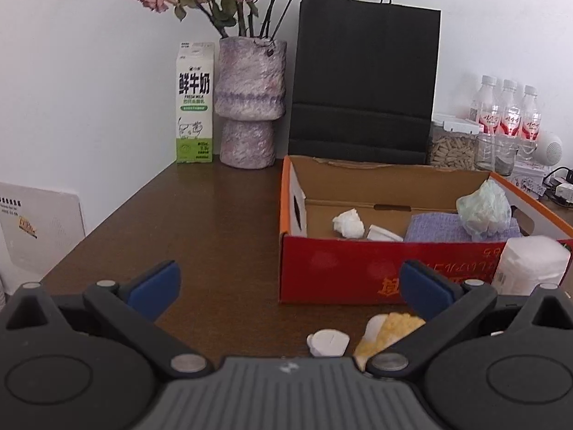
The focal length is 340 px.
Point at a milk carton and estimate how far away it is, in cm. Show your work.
Location: (194, 104)
Endpoints: (175, 101), (213, 103)
Apparent size = sqrt((213 - 175)**2 + (103 - 101)**2) = 38 px
True size ~ 7.3 cm
Depth = focal length * true size / apparent size = 340 * 7.3 / 38 = 65.3 cm
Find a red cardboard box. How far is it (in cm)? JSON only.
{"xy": [338, 270], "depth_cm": 27.5}
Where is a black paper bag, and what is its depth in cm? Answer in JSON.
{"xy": [362, 77], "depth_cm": 58.0}
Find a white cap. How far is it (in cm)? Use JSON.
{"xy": [327, 342], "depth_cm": 23.4}
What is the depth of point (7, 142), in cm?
79.6
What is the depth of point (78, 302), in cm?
8.1
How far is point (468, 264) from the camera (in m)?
0.276
